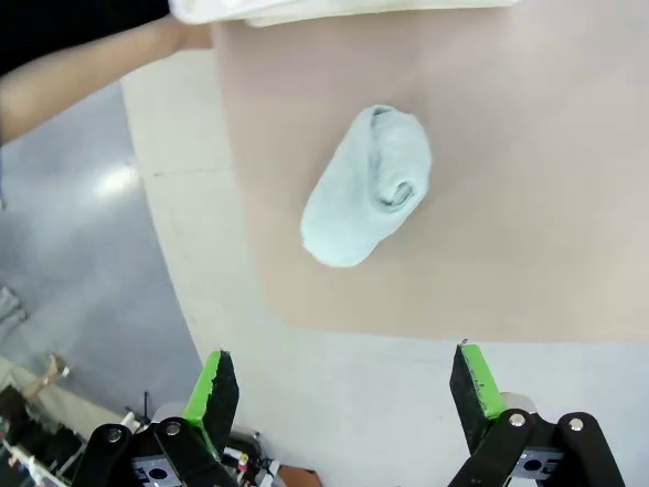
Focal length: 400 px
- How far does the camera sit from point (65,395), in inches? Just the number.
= 131.8
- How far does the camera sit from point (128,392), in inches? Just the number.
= 105.6
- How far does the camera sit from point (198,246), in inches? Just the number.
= 67.7
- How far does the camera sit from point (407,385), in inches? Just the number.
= 66.4
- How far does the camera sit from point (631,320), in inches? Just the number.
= 15.2
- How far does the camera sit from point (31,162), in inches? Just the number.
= 77.3
